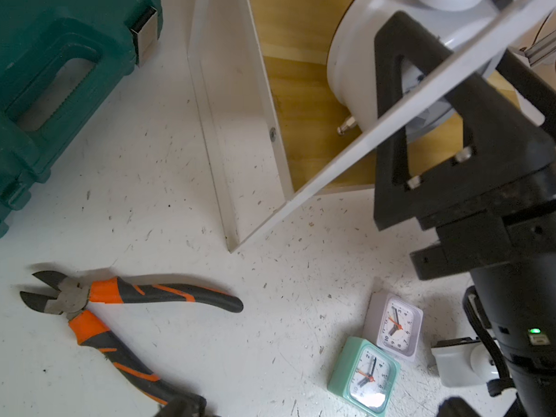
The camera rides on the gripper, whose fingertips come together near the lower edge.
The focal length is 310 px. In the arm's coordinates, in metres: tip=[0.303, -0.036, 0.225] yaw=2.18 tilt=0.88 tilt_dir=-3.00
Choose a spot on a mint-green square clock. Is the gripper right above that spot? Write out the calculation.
Mint-green square clock: at (367, 370)
Spot straight below the gripper: (204, 364)
Error right in the picture ~ 0.158 m
Error up in the picture ~ -0.011 m
Picture right, in the arm's axes = (cos(yaw), sin(yaw)) = (cos(2.18), sin(2.18)) = (-0.572, 0.820)
Picture up, in the arm's axes = (-sin(yaw), cos(yaw)) = (-0.820, -0.572)
Move = error right * picture right + error up * picture up = 0.158 * (-0.572, 0.820) + (-0.011) * (-0.820, -0.572) = (-0.081, 0.136) m
Target = tip + move = (0.303, -0.036) + (-0.081, 0.136) = (0.222, 0.100) m
Distance to move = sqrt((-0.081)**2 + 0.136**2) = 0.158 m
Lined up (within 0.02 m)? 0.158 >= 0.02, so no
